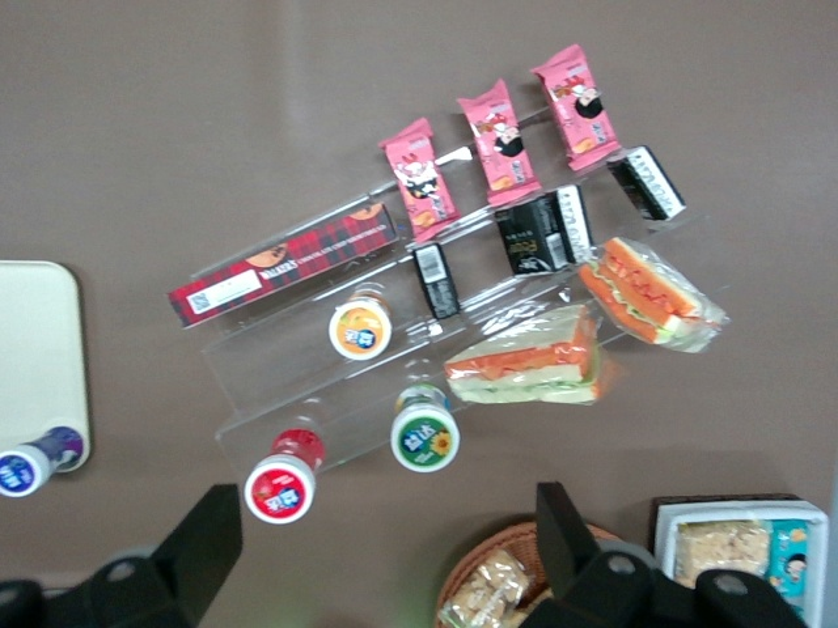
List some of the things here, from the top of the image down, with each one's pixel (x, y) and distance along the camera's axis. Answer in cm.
- pink snack packet: [568, 84]; 52.9 cm
- pink snack packet: [491, 117]; 53.2 cm
- pink snack packet: [410, 153]; 53.5 cm
- small black box: [638, 172]; 47.1 cm
- small black box: [574, 223]; 47.5 cm
- small black box: [532, 236]; 48.0 cm
- red plaid cookie box: [304, 254]; 50.2 cm
- small black box: [440, 293]; 48.1 cm
- wrapped sandwich: [650, 300]; 39.7 cm
- white-capped bottle: [360, 329]; 45.7 cm
- wrapped sandwich: [554, 356]; 39.5 cm
- clear acrylic display stand: [275, 364]; 61.8 cm
- white plastic tray: [42, 369]; 62.3 cm
- white-capped bottle: [424, 437]; 40.9 cm
- white-capped bottle: [25, 469]; 55.5 cm
- white-capped bottle: [280, 489]; 41.3 cm
- white plastic tray: [669, 517]; 63.5 cm
- blue snack packet: [787, 564]; 65.0 cm
- wrapped beige snack: [491, 593]; 61.9 cm

